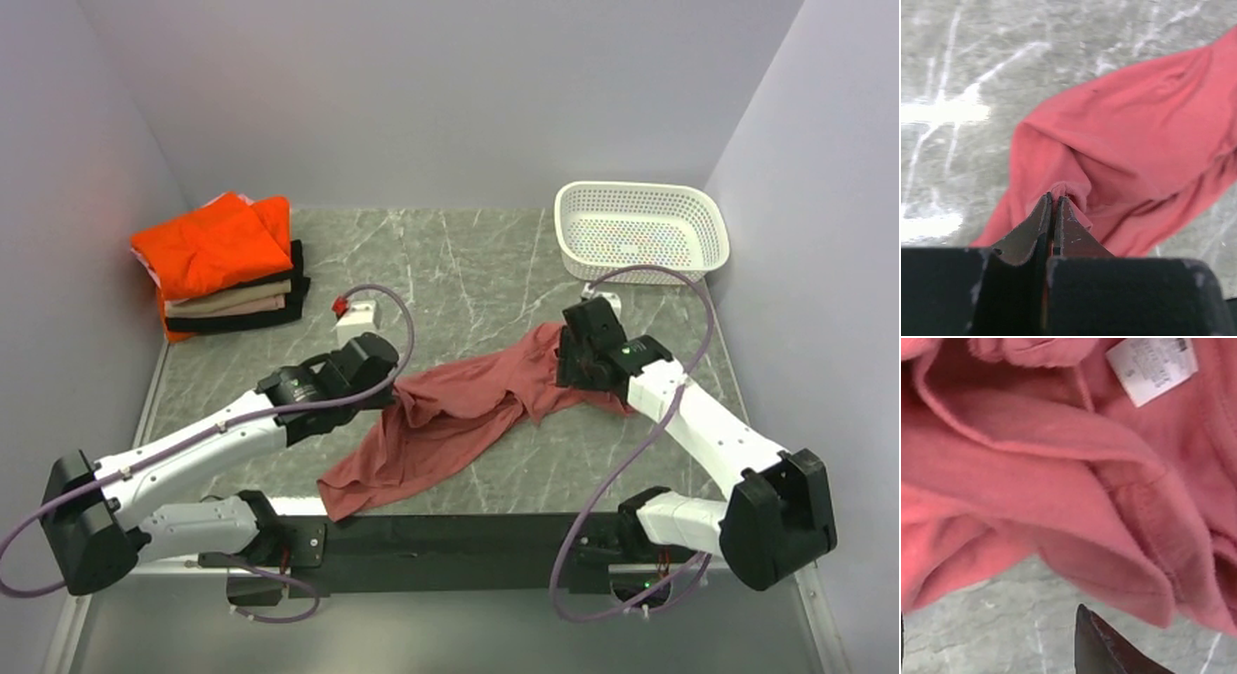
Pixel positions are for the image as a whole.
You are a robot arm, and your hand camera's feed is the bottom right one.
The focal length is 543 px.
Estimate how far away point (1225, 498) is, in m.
0.22
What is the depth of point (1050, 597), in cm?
24.0
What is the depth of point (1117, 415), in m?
0.21
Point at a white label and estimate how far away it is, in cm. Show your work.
Pixel: (1153, 356)
Opposite edges: (1119, 379), (1191, 338)
Size in pixels = sqrt((1191 - 1119)**2 + (379 - 338)**2) = 83 px
Actual size ~ 3.3 cm
Depth = focal length * actual size / size in pixels = 543 * 3.3 / 83 = 21.6 cm
